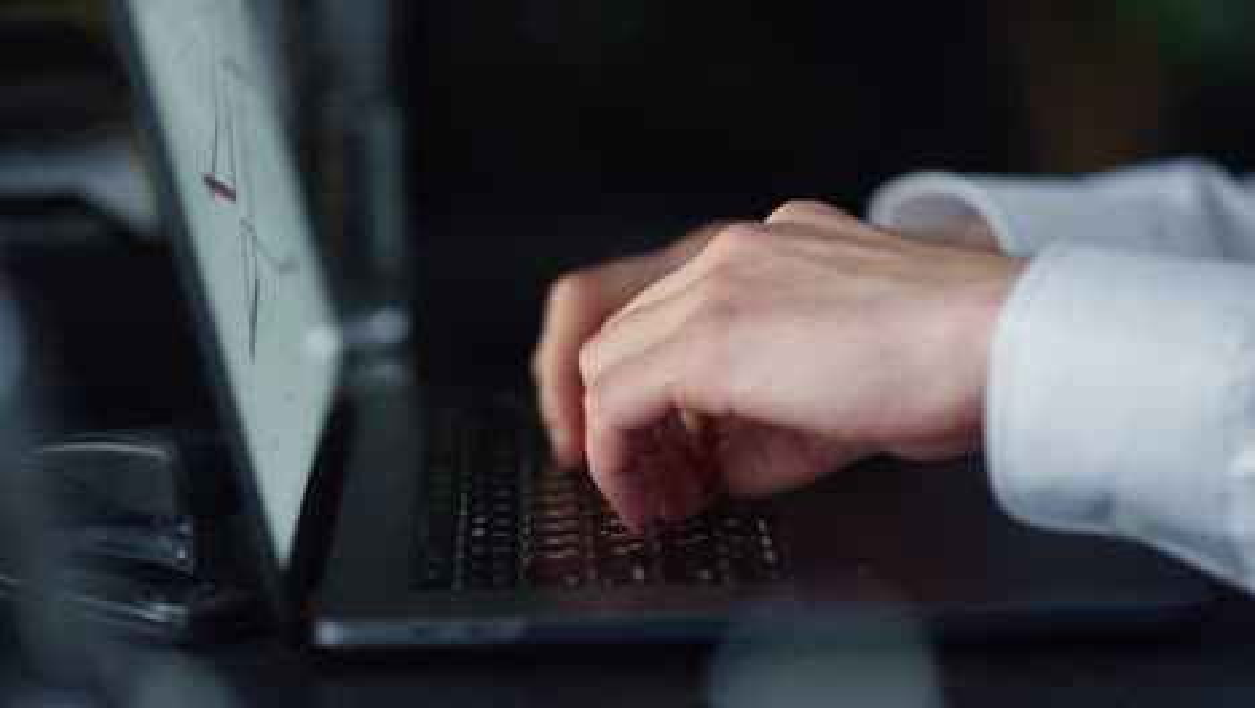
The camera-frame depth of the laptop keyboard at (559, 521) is 0.67 m.
